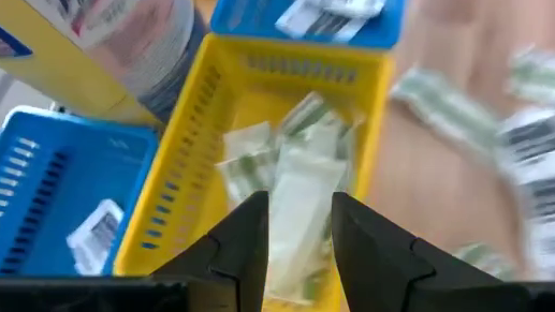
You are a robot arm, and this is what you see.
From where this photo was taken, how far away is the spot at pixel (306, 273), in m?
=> 0.199
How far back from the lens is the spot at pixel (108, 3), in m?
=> 0.143
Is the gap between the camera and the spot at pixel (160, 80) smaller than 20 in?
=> Yes
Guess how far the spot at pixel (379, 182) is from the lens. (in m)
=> 0.221
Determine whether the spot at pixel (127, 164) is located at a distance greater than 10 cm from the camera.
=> Yes
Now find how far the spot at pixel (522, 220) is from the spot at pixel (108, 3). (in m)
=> 0.239
